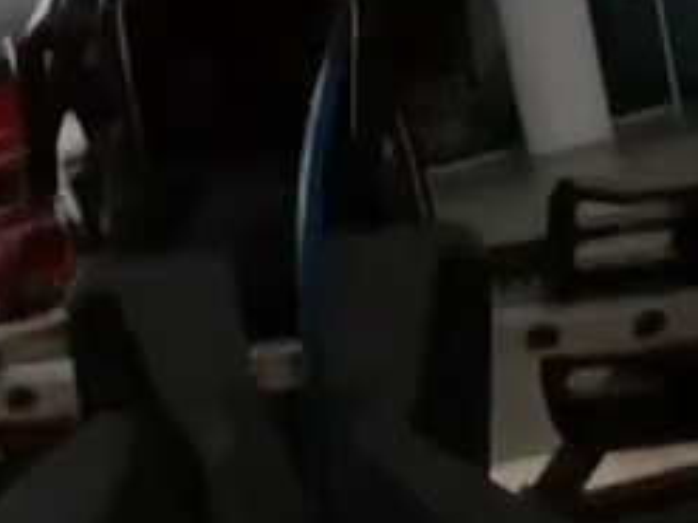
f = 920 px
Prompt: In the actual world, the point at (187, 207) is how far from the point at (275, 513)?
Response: roughly 0.083 metres

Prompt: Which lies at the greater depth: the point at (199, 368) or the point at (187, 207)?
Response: the point at (187, 207)

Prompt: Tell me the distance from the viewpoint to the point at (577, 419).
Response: roughly 0.202 metres

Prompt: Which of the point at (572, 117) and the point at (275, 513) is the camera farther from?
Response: the point at (572, 117)

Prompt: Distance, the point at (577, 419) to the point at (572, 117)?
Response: roughly 5.321 metres

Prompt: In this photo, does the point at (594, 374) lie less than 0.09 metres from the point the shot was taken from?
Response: nope

